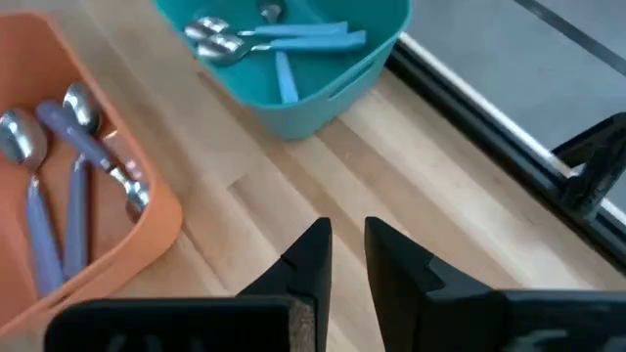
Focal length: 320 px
(1) From the camera's view, to which side is the gripper displaced from the lavender handle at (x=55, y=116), right or left?
Solution: Right.
(2) Which way should the lavender handle be pushed to move it toward the nearest side edge of the photo, right or left?
Solution: Left.
